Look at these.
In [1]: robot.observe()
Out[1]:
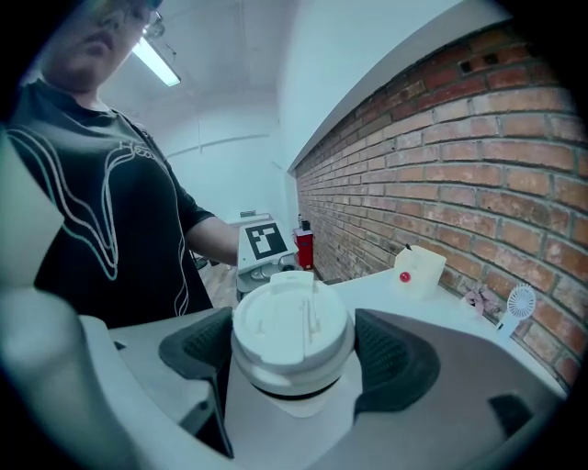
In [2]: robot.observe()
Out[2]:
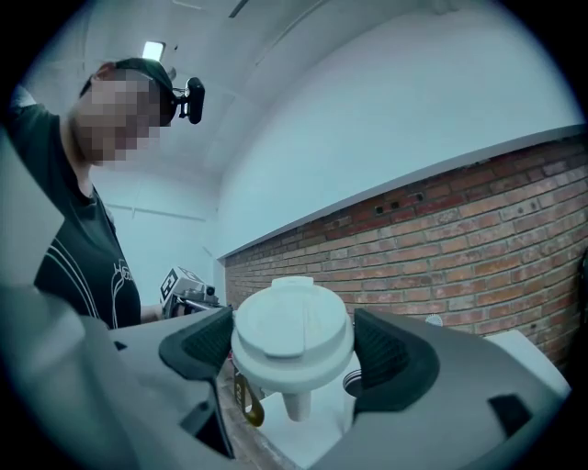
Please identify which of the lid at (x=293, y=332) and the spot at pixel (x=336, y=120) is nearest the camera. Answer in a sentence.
The lid at (x=293, y=332) is closer to the camera.
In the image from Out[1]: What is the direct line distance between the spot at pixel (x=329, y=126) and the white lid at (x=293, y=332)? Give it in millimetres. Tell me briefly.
approx 964 millimeters
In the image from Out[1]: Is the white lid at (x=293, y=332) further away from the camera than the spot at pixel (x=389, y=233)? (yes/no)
No.
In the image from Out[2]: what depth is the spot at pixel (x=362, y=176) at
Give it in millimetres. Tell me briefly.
Around 533 millimeters.
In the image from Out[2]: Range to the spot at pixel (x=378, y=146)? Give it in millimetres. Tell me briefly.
About 477 millimeters.
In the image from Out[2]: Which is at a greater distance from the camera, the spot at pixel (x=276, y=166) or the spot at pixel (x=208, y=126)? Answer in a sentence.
The spot at pixel (x=208, y=126) is further.
